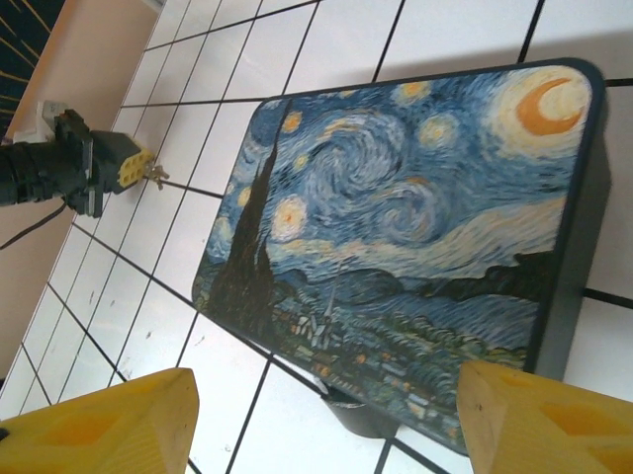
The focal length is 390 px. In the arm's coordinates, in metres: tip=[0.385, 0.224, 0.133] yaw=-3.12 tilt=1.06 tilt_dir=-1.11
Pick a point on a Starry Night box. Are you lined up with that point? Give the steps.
Starry Night box: pixel (406, 231)
Going straight down, the gripper lands at: (410, 394)
Error right in the image ≈ 0.007 m
Error up in the image ≈ 0.056 m
Image right, in the arm's axes = (cos(yaw), sin(yaw)) = (cos(-3.12), sin(-3.12)) = (-1.000, -0.022)
Image up, in the arm's axes = (-sin(yaw), cos(yaw)) = (0.022, -1.000)
Move = error right × image right + error up × image up = 0.007 × (-1.000, -0.022) + 0.056 × (0.022, -1.000) = (-0.006, -0.056) m
New position = tip + move = (0.385, 0.224) + (-0.006, -0.056) = (0.379, 0.168) m
Length of the move = √((-0.006)² + (-0.056)²) = 0.056 m
Lined up (within 0.02 m)? 0.056 ≥ 0.02, so no
